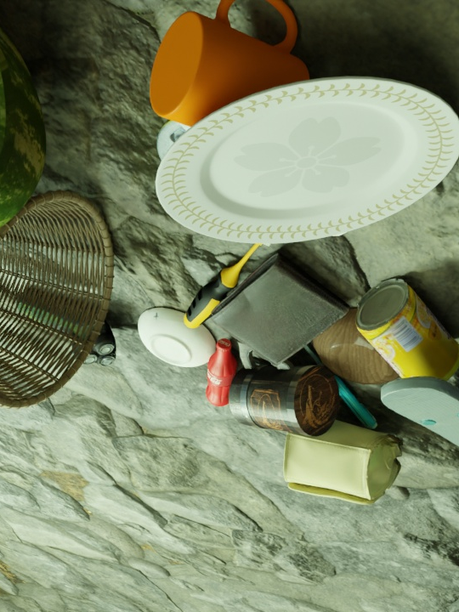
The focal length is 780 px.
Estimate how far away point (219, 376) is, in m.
0.946
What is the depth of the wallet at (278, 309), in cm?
82.9
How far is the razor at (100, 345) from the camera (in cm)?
97.8
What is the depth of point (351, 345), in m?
0.842
